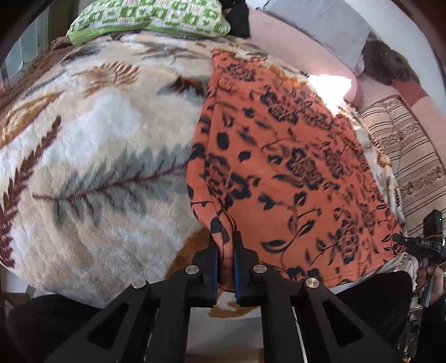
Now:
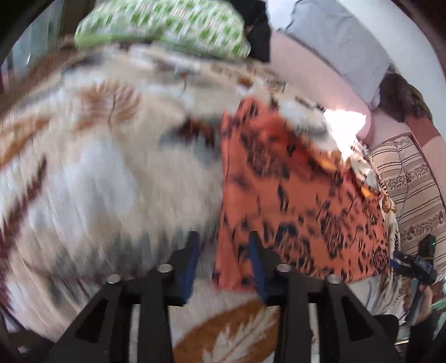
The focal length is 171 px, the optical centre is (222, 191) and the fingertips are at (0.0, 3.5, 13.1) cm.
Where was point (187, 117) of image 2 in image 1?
[179, 77]
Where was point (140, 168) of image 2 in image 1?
[143, 107]
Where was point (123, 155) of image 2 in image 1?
[130, 100]
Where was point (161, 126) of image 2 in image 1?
[158, 82]
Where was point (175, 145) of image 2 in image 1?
[171, 94]
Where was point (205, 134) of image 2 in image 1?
[195, 87]
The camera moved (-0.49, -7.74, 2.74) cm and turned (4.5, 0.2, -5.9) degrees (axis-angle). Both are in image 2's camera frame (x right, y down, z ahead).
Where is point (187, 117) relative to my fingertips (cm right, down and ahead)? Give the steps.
Match in image 1: (179, 77)
Lens distortion: too large to triangulate
Depth ≈ 21.7 cm
Right of the camera ≈ -4.8 cm
Down from the camera ≈ -10.2 cm
Offset = (right, down, depth) - fingertips = (-4.8, -10.2, 21.7) - (0.0, 3.5, 13.1) = (-4.8, -13.7, 8.6) cm
Would closing now pinch that exact spot? no
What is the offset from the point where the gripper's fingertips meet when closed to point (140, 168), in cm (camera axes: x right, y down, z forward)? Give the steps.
Match in image 1: (143, 107)
Lens distortion: too large to triangulate
Depth ≈ 15.8 cm
Right of the camera ≈ -8.3 cm
Down from the camera ≈ -2.3 cm
Offset = (right, down, depth) - fingertips = (-8.3, -2.3, 15.8) - (0.0, 3.5, 13.1) = (-8.3, -5.8, 2.7) cm
Would closing now pinch that exact spot? no
